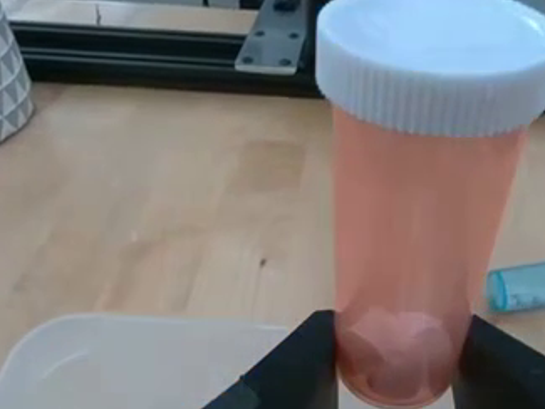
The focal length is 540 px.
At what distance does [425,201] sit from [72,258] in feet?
0.959

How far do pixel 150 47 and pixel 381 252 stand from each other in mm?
465

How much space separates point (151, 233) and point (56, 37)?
0.867ft

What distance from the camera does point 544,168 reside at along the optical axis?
0.367m

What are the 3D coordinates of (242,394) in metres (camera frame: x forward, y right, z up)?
(0.070, -0.004, -0.025)

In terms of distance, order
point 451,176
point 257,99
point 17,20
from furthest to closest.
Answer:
point 17,20 → point 257,99 → point 451,176

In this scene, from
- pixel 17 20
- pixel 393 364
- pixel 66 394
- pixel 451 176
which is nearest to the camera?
pixel 451 176

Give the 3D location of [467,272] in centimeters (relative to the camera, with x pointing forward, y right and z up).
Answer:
(7.1, 2.7, -0.9)

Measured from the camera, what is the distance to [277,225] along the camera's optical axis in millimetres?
335

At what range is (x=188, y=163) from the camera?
389 millimetres

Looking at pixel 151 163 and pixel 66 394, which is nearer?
pixel 66 394

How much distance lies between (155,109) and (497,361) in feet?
1.320

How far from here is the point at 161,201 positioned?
359 mm

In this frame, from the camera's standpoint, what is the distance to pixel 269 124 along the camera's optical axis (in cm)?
42.4

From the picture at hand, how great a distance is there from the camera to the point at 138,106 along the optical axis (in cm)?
45.2

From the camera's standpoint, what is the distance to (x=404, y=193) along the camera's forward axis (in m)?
0.061

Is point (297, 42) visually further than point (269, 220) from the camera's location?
Yes

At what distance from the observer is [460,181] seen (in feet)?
0.193

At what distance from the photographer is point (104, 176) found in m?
0.382

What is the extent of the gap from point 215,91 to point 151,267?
0.198 metres

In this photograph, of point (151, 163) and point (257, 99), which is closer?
point (151, 163)

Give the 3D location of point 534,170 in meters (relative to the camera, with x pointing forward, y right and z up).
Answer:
(0.366, 0.186, 0.025)

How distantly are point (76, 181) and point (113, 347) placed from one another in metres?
0.200
